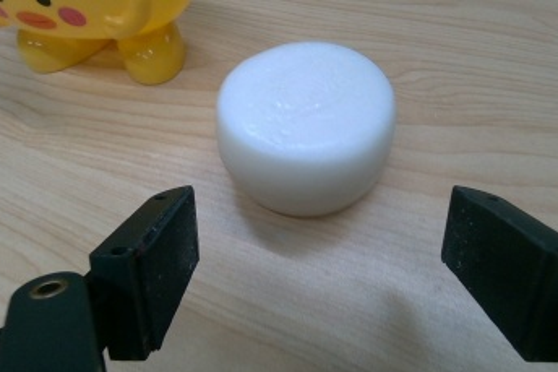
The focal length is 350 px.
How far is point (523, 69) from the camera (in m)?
0.181
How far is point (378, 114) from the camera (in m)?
0.115
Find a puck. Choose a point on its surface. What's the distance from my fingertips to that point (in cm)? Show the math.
Where the fingertips would meet: at (319, 215), depth ≈ 11.2 cm
Puck: at (307, 125), depth ≈ 11.2 cm
Ahead = object depth − fingertip depth = 11.2 − 11.2 = 0.0 cm
Right of the fingertips ≈ -0.4 cm
Down from the fingertips ≈ -2.8 cm
Straight-line distance = √(ahead² + right² + down²) = √(0.0² + (-0.4)² + (-2.8)²) = 2.8 cm
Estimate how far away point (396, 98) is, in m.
0.171
